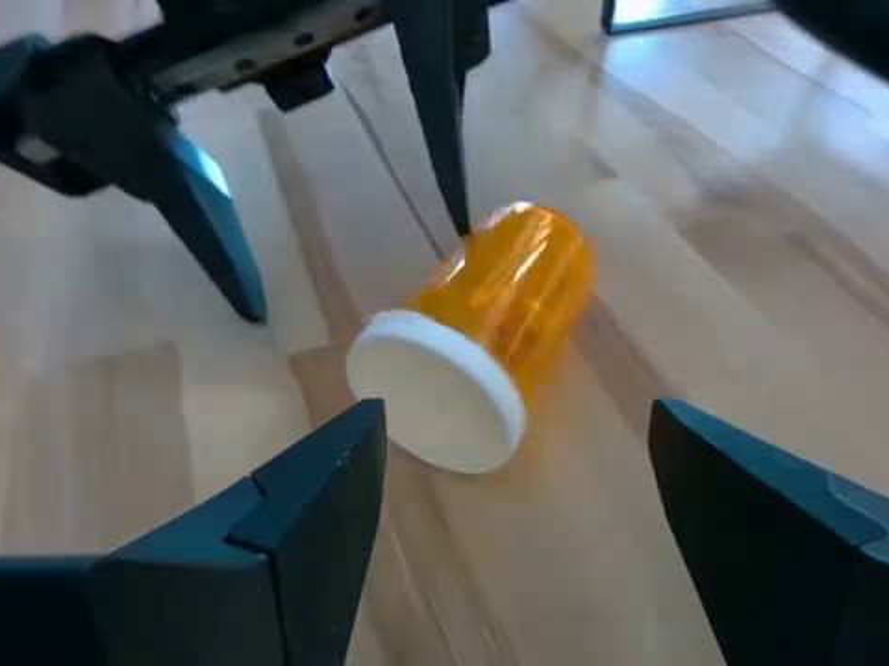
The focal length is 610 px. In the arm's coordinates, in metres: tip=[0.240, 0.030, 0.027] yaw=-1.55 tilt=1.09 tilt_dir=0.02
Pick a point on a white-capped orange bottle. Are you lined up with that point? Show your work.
White-capped orange bottle: pixel (452, 357)
Going straight down, the gripper lands at: (523, 542)
Offset right in the picture ≈ -0.017 m
Offset up in the picture ≈ 0.022 m
Picture right, in the arm's axes = (cos(yaw), sin(yaw)) = (cos(-1.55), sin(-1.55)) = (0.021, -1.000)
Picture up, in the arm's axes = (-sin(yaw), cos(yaw)) = (1.000, 0.021)
Move = offset right × picture right + offset up × picture up = -0.017 × (0.021, -1.000) + 0.022 × (1.000, 0.021) = (0.022, 0.017) m
Target = tip + move = (0.240, 0.030) + (0.022, 0.017) = (0.262, 0.047) m
Length of the move = √(0.022² + 0.017²) = 0.028 m
Lined up (within 0.02 m)? 0.028 ≥ 0.02, so no
